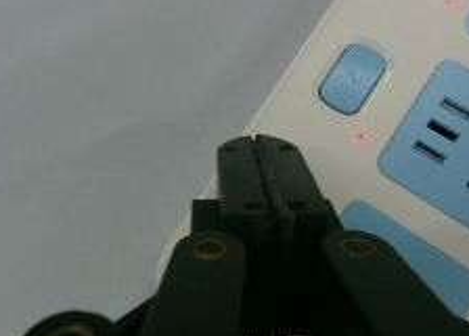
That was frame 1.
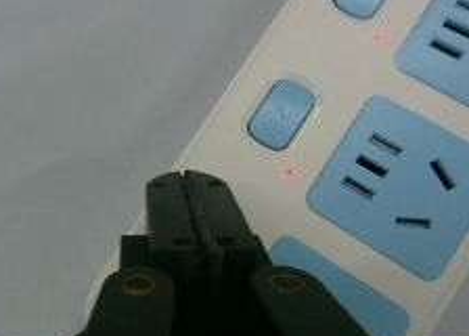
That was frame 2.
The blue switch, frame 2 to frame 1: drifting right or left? Right
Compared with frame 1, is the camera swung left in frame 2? No
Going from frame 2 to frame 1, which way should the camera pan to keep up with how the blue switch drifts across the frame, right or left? Right
